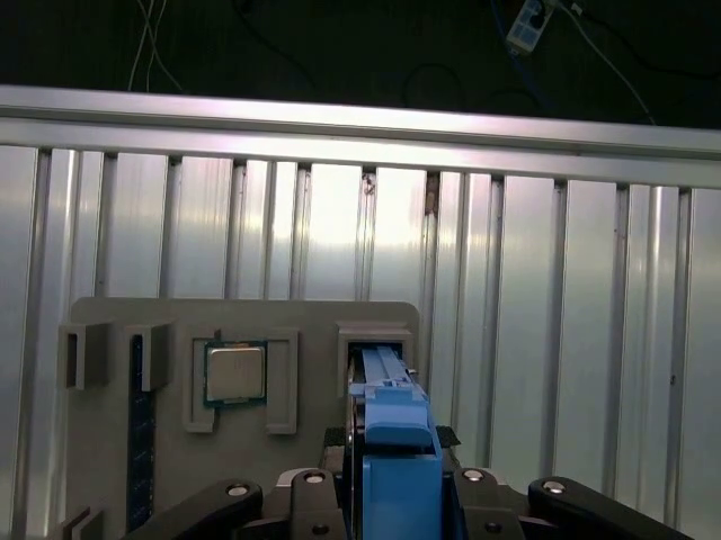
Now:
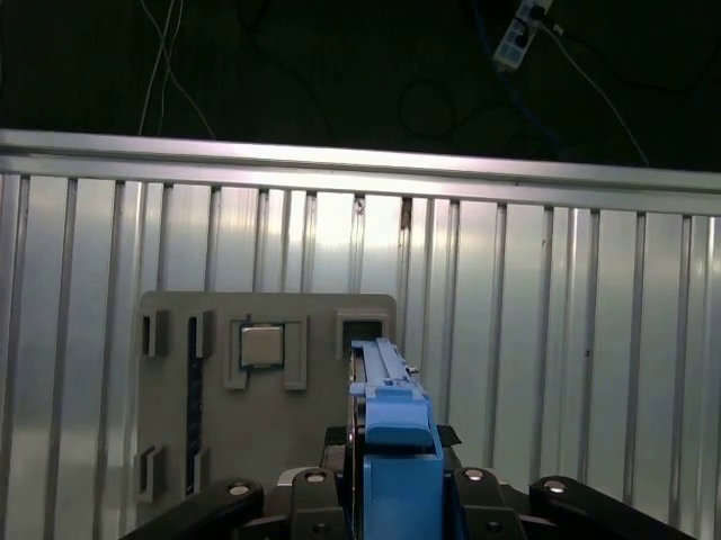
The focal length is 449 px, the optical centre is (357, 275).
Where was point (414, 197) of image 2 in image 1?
[442, 171]
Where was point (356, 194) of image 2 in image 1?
[364, 166]
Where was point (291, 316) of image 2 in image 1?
[276, 333]
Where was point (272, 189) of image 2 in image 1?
[251, 160]
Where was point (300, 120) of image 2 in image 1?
hidden
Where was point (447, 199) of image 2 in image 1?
[487, 174]
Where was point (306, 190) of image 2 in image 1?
[298, 162]
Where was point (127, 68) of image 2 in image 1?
[109, 50]
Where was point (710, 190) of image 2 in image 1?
out of view
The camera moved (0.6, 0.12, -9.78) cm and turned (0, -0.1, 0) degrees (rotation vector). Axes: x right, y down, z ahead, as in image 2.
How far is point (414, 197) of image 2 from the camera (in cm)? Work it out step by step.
Same point in image 1: (442, 171)
Lens distortion: small
Corrected for the turn = (442, 171) rotated by (0, 0.1, 0) degrees = (443, 171)
Parallax in x = 443 − 414 = 29 px
Pixels from centre = 443 − 357 = 86 px
Depth = (focal length × move right − pixels from centre × move ahead) ÷ parallax = (449 × 0.6 − 86 × (-9.78)) ÷ 29 = (269.4 − (-841.08)) ÷ 29 = 1110.48 ÷ 29 = 38.3 cm
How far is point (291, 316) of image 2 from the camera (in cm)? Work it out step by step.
Same point in image 1: (276, 333)
Lens distortion: small
Corrected for the turn = (276, 333) rotated by (0, 0.1, 0) degrees = (277, 333)
Parallax in y = 333 − 316 = 17 px
Pixels from centre = 333 − 275 = 58 px
Depth = (focal length × move down − pixels from centre × move ahead) ÷ parallax = (449 × 0.12 − 58 × (-9.78)) ÷ 17 = (53.88 − (-567.24)) ÷ 17 = 621.12 ÷ 17 = 36.5 cm
